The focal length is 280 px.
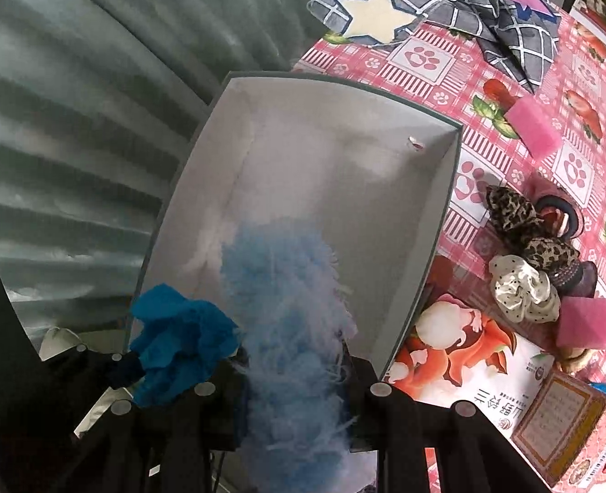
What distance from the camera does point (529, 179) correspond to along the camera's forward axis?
240 millimetres

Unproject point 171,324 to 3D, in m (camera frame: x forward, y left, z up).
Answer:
(0.137, 0.072, -0.042)

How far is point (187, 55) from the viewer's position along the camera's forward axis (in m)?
0.541

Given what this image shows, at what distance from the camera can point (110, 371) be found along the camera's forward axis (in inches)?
5.06

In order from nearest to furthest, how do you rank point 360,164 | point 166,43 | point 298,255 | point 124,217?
point 298,255
point 360,164
point 166,43
point 124,217

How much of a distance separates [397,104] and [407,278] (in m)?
0.142

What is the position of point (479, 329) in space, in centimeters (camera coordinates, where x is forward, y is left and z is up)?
(18.3, -14.1, -6.4)

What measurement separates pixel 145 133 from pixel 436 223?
27.18 inches

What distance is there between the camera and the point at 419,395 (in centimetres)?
18.6

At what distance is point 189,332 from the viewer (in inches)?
5.30

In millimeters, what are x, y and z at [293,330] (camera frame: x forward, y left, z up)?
(94, 3, -29)

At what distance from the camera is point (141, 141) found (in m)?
0.591

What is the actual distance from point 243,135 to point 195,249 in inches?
5.21

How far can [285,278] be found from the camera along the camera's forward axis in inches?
4.14

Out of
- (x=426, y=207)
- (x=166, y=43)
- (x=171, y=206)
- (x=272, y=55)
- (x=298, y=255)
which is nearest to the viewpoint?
(x=298, y=255)

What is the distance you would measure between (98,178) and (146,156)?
0.480ft

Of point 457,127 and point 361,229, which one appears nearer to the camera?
point 457,127

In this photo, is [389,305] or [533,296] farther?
[389,305]

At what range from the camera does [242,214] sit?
0.989ft

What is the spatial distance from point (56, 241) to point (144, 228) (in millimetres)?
309

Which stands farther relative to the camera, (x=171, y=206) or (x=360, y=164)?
(x=360, y=164)

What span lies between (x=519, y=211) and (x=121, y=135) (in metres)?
0.745

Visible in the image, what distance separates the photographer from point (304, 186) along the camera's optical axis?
0.291 metres
